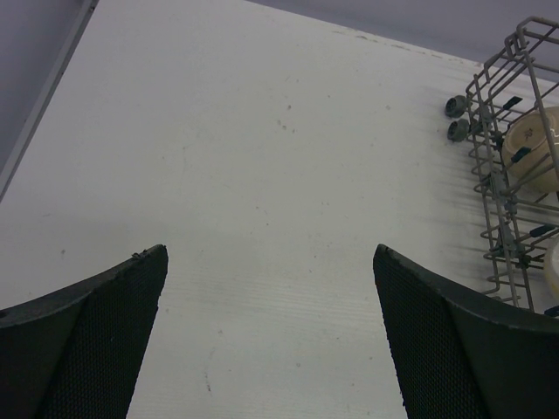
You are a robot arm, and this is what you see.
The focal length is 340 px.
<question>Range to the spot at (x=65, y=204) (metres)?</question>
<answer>0.387</answer>
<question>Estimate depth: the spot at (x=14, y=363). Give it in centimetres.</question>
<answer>6.8</answer>
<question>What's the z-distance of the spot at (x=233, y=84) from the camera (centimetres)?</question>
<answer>49.8</answer>
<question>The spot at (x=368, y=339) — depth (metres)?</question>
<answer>0.397</answer>
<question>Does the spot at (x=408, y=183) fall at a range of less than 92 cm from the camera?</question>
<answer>yes</answer>
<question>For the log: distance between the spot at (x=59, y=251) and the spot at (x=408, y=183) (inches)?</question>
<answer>17.7</answer>
